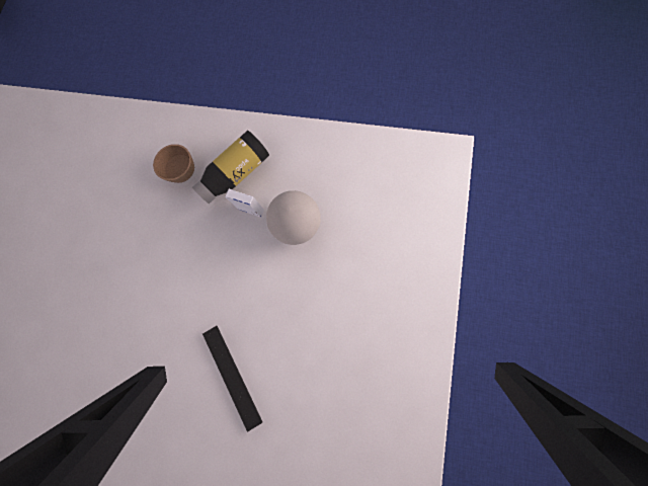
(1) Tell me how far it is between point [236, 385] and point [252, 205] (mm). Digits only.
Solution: 219
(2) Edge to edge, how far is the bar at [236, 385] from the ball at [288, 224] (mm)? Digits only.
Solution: 134
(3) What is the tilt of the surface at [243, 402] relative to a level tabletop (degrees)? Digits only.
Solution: 0
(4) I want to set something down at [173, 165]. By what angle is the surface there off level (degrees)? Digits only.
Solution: 1
